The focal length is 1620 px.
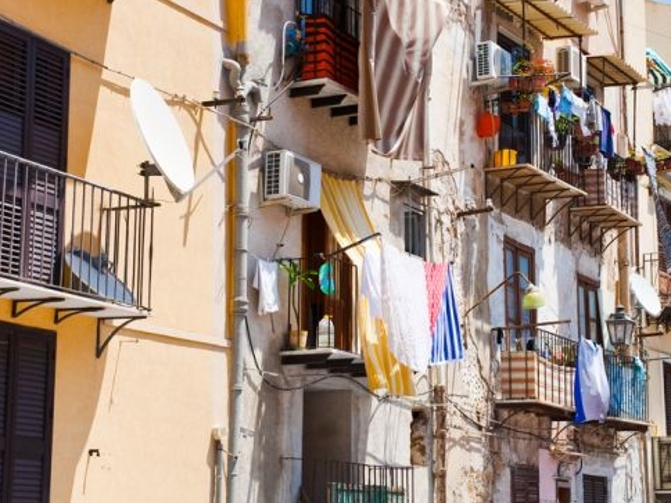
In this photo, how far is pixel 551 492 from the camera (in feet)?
85.6

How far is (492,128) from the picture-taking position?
24.9m

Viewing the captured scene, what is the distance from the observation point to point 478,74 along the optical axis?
2475 cm

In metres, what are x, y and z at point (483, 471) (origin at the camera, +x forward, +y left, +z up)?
(23.84, -2.17, -3.24)

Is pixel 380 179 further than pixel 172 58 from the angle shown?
Yes

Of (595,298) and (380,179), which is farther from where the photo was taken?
(595,298)

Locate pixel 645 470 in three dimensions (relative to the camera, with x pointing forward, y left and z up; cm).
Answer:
(3000, -575, -407)

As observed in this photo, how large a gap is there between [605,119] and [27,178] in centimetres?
1543

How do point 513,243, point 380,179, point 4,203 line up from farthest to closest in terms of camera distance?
point 513,243 > point 380,179 > point 4,203

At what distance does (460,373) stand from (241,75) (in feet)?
21.8

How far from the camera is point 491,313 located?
81.0 feet

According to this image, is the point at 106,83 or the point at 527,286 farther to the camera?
the point at 527,286

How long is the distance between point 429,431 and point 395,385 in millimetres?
3275

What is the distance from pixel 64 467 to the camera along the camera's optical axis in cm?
1564

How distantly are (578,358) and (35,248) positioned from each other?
12.3m

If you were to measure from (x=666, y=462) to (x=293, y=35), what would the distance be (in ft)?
46.2

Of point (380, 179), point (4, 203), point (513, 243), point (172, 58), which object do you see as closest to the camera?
point (4, 203)

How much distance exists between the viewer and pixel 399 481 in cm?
2106

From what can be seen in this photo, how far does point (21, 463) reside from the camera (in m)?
15.1

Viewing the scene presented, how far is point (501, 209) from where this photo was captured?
2533 centimetres

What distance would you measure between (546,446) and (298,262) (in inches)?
319

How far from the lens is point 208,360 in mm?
17926

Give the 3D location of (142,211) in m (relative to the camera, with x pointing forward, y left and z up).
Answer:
(16.59, 1.97, 0.41)
